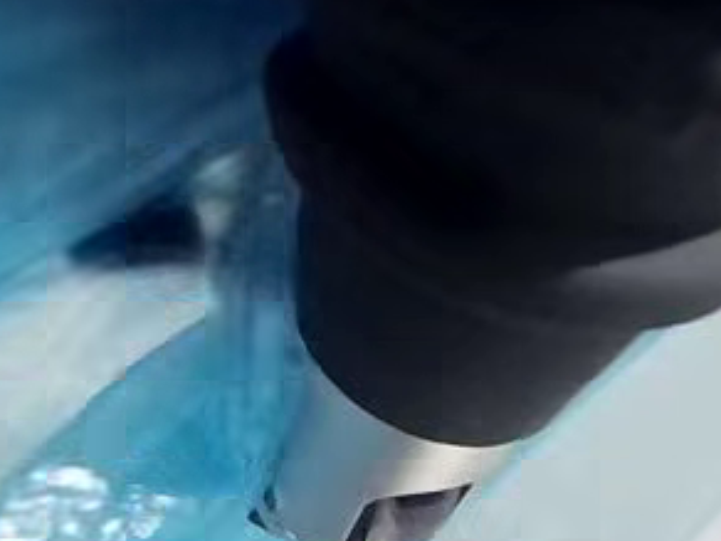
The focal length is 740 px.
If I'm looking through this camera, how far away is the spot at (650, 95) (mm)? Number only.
76

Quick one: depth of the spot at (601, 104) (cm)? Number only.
7.7

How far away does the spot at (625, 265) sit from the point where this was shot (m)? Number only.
0.102

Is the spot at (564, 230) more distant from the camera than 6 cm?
yes

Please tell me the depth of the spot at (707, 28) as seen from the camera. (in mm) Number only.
69

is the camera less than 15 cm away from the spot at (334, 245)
yes

